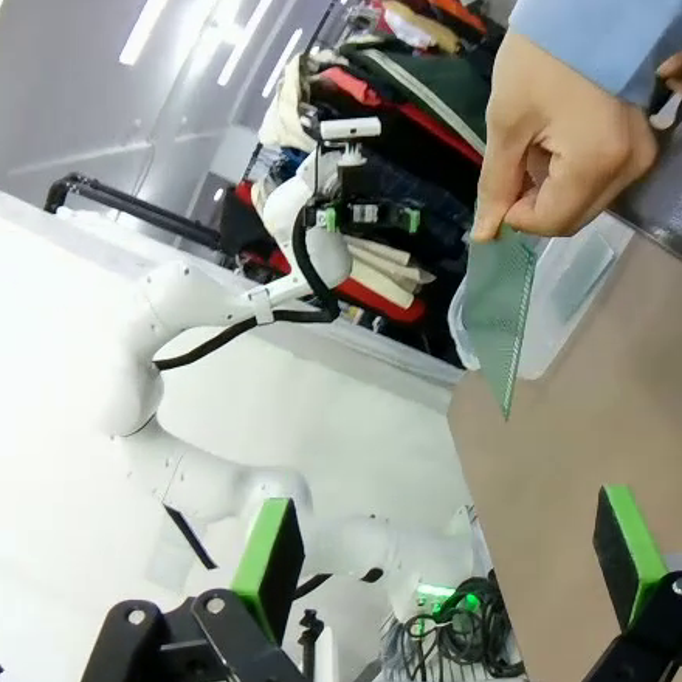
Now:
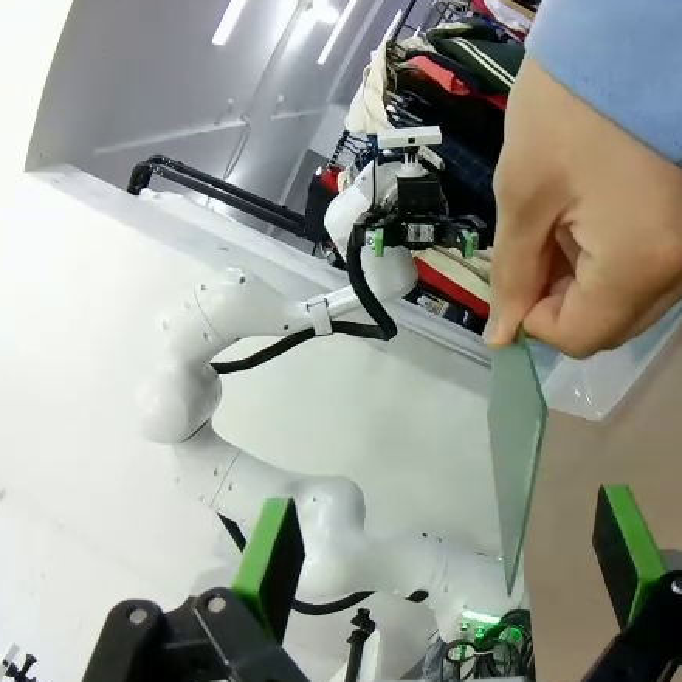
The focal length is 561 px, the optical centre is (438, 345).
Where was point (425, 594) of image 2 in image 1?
[380, 572]
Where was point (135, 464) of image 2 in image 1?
[61, 490]
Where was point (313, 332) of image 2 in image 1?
[255, 321]
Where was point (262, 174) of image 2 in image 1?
[166, 197]
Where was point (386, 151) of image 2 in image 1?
[327, 142]
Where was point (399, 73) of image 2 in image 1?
[311, 86]
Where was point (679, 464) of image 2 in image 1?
[619, 399]
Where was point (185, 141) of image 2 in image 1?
[93, 163]
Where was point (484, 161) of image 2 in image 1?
[394, 167]
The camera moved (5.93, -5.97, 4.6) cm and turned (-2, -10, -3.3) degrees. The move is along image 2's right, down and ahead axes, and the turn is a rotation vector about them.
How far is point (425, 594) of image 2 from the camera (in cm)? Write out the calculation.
Match in image 1: (380, 572)
Lens distortion: too large to triangulate
Depth ≈ 85.9 cm
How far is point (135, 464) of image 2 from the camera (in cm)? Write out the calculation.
Match in image 1: (61, 490)
Lens distortion: too large to triangulate
Depth ≈ 217.3 cm
